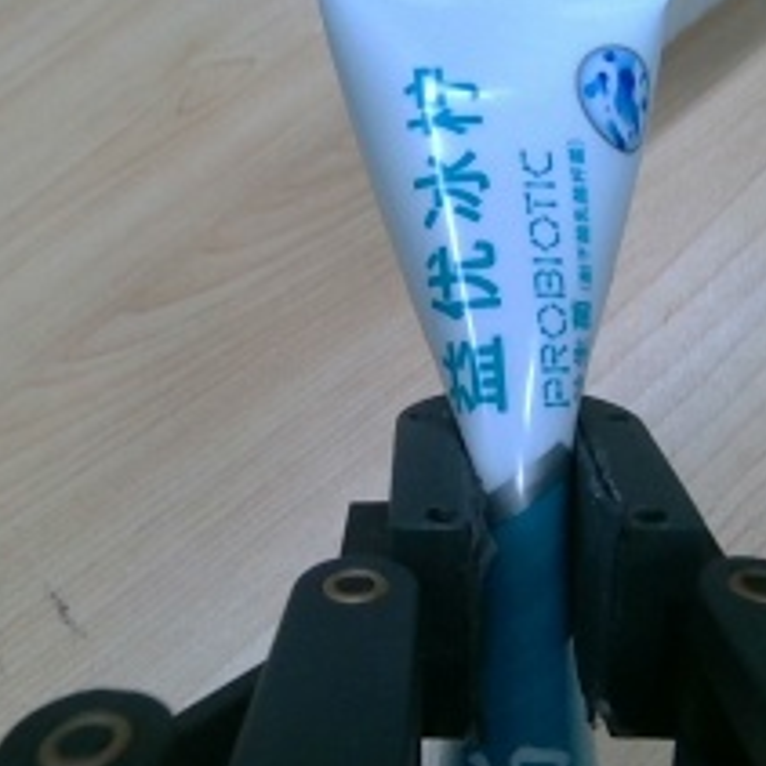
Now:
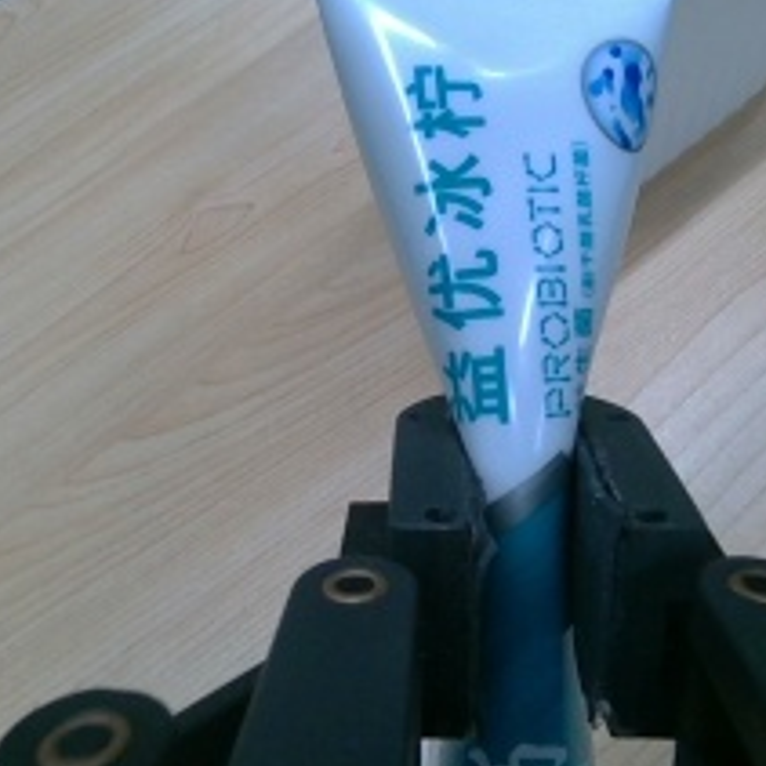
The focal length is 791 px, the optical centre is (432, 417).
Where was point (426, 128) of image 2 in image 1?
moved
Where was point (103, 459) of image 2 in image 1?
[104, 333]
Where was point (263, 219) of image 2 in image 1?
[266, 75]
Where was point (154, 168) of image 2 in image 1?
[143, 21]
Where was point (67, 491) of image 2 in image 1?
[67, 367]
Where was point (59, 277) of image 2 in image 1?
[46, 141]
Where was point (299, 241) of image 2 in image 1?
[307, 98]
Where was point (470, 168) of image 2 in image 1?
moved
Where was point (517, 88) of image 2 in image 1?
moved
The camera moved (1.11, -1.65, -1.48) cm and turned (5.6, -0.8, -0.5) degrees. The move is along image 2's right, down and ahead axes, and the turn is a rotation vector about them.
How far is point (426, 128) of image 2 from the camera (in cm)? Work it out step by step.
In image 1: it moved, so can't triangulate
Depth by eye ≈ 8.6 cm
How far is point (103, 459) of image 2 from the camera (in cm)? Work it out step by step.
In image 1: (104, 333)
Lens distortion: small
Without the rotation = (104, 333) rotated by (-5.6, 0.8, 0.5) degrees = (119, 408)
Shift in y = 408 − 459 = -51 px
Pixels from centre = 408 − 417 = -9 px
Depth = (focal length × move down − pixels from centre × move ahead) / shift = (791 × (-1.65) − (-9) × (-1.48)) / (-51) = (-1305.15 − 13.32) / (-51) = -1318.47 / (-51) = 25.9 cm
